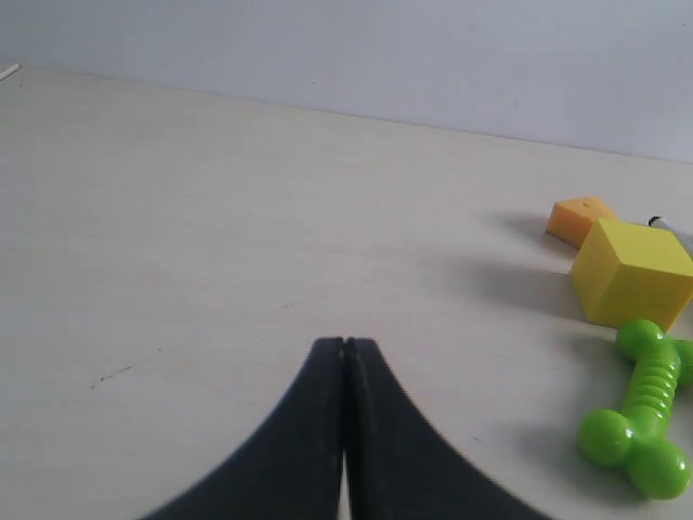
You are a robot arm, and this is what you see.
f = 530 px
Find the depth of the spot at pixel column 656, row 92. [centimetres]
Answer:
62.0 cm
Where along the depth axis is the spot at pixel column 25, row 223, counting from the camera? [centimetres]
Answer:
40.2 cm
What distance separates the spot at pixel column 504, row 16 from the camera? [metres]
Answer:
0.579 m
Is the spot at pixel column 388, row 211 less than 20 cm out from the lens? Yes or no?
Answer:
no
